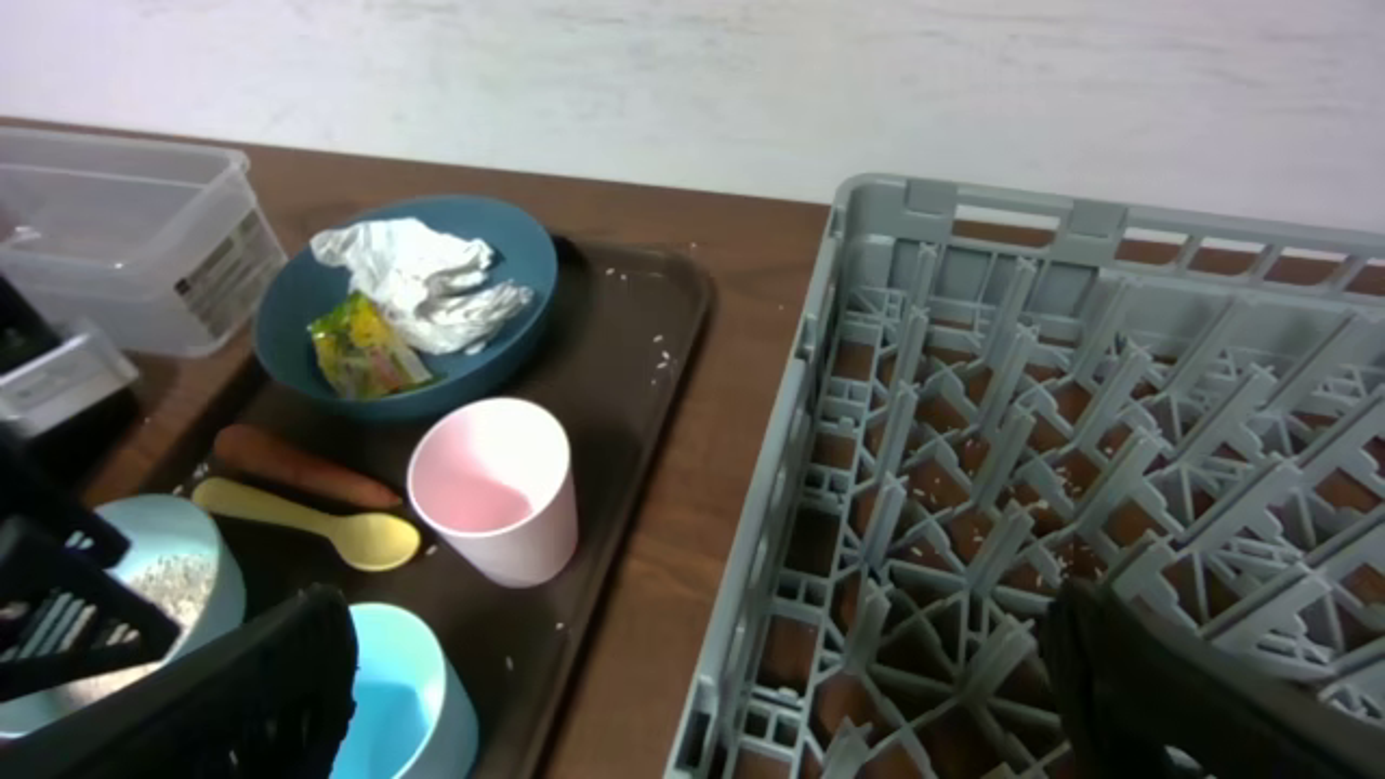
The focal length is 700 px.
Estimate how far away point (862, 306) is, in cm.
47.8
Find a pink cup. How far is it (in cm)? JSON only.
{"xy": [492, 496], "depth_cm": 37.5}
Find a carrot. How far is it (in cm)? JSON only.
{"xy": [256, 453], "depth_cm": 41.7}
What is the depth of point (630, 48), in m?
0.518
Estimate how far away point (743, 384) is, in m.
0.462
